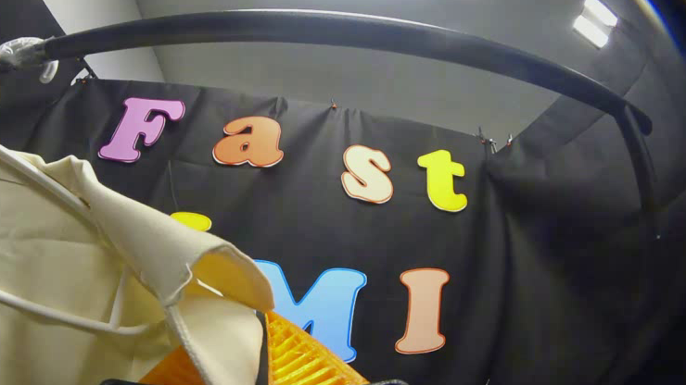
Input: What distance separates the spot at pixel column 121, row 97 from the camera (cm)? Answer in JSON.
Output: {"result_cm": 85.9}
Input: Tell me how far into the scene the spot at pixel column 261, row 187 sits, measured from the camera. [cm] Answer in JSON.
Output: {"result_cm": 81.7}
Input: Is it the spot at pixel column 362, row 356 or the spot at pixel column 264, row 80 that's farther from the camera? Answer in JSON.
Output: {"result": "spot at pixel column 264, row 80"}
Input: Please tell me whether the spot at pixel column 42, row 130 or the spot at pixel column 387, row 43 is farther from the camera. Answer in JSON.
Output: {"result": "spot at pixel column 42, row 130"}
